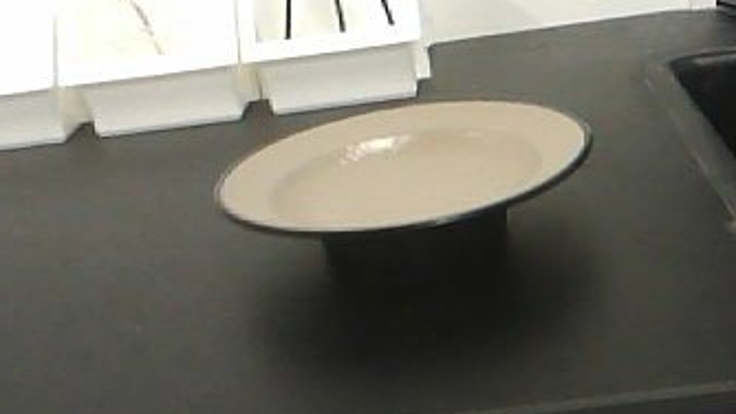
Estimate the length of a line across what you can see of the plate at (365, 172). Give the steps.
Actual size ≈ 21.7 cm
Opposite edges: (216, 194), (589, 141)
Size in pixels = √((589 - 216)² + (194 - 141)²) = 377 px
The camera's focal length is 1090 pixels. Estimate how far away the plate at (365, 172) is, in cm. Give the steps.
Depth = focal length · actual size / size in pixels = 1090 · 21.7 / 377 = 62.7 cm
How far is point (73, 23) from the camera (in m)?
0.955
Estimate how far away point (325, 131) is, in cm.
73.0
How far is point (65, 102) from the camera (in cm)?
96.9
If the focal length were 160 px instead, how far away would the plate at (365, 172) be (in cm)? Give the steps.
Depth = focal length · actual size / size in pixels = 160 · 21.7 / 377 = 9.2 cm
